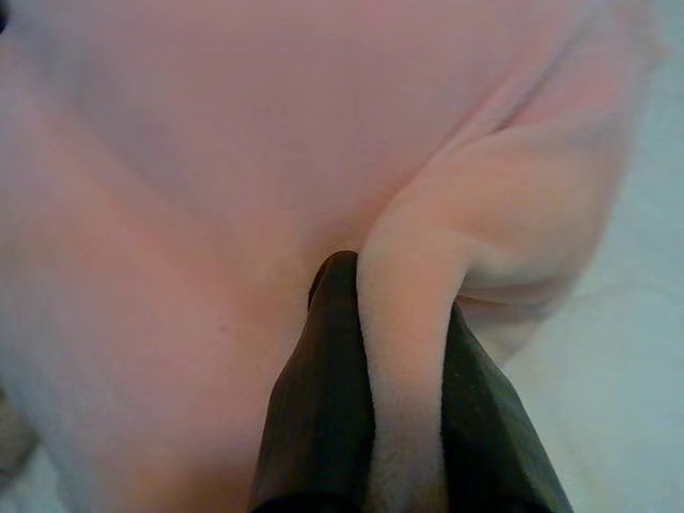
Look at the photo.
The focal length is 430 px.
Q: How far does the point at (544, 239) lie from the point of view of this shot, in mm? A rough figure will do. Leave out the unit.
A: 101
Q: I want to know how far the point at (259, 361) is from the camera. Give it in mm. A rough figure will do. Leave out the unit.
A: 95
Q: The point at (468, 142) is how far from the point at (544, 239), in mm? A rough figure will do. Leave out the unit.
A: 29
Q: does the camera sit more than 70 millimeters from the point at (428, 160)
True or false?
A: True.
